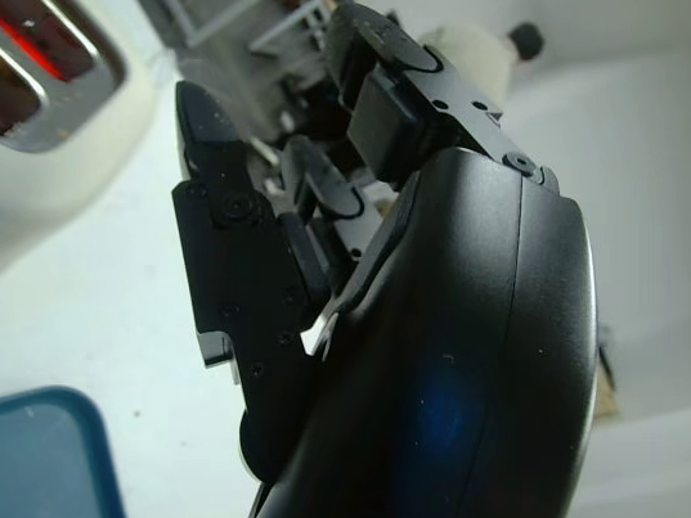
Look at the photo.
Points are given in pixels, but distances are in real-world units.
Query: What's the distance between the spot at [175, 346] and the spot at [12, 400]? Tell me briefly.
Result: They're about 0.134 m apart.
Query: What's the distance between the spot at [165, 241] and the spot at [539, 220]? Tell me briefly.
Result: They're about 0.359 m apart.
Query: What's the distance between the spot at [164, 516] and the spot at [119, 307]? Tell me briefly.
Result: They're about 0.152 m apart.
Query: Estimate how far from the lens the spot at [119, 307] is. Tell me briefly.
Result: Its depth is about 0.292 m.
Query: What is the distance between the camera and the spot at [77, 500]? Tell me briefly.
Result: The spot at [77, 500] sits about 0.219 m away.
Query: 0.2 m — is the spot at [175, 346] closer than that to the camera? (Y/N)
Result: N
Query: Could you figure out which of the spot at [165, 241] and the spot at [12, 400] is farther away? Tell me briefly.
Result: The spot at [165, 241].
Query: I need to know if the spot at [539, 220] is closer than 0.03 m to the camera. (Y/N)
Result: N
